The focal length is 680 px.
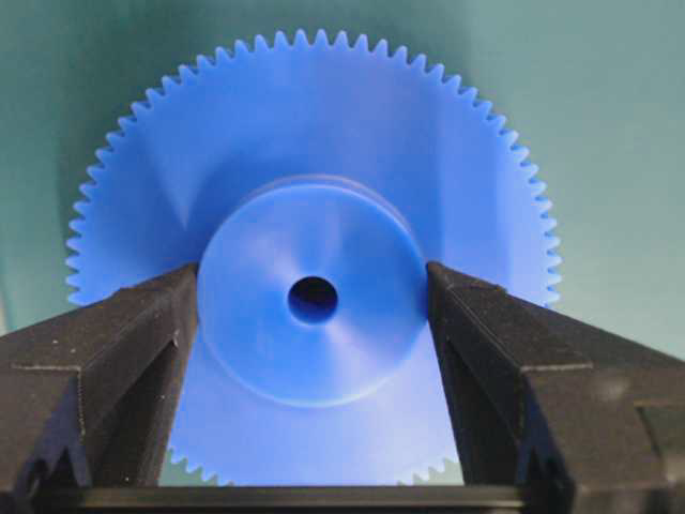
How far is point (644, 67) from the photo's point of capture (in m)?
0.177

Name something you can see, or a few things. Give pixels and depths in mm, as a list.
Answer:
- gear [311, 269]: 153 mm

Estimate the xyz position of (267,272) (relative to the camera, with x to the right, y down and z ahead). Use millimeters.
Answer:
(-14, 4, 153)

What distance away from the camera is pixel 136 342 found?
124 mm

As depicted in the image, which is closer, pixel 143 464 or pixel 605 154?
pixel 143 464

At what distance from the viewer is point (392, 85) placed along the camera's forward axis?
157 millimetres

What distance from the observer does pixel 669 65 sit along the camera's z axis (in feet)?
0.582

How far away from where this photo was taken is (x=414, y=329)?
158 mm

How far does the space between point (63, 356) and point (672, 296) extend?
15.6 centimetres

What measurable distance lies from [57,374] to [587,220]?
13.9 centimetres

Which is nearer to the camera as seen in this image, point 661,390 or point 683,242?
point 661,390

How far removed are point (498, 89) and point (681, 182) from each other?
5.5 cm

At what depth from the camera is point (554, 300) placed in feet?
0.550

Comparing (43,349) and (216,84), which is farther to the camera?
(216,84)

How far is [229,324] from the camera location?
0.515ft

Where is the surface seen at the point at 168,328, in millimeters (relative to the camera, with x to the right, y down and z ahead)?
(-34, 16, 144)

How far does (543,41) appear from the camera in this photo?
176 millimetres
